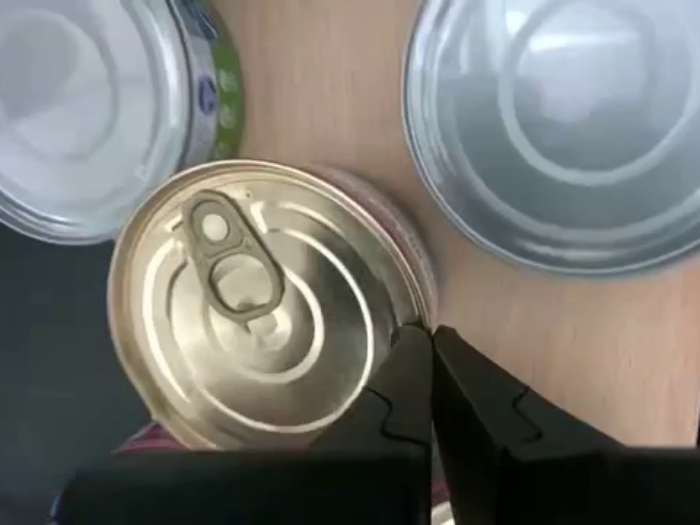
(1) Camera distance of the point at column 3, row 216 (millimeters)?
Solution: The camera is 141 millimeters from the point at column 3, row 216.
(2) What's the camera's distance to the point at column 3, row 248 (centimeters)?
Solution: The point at column 3, row 248 sits about 24.7 centimeters away.
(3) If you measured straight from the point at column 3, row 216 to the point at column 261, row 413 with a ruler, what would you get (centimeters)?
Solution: Estimated: 9.4 centimeters.
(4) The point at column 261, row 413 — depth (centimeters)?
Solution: Roughly 12.3 centimeters.
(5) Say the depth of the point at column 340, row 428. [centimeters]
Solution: That's 6.2 centimeters.
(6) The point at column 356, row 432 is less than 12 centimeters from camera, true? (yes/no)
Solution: Yes
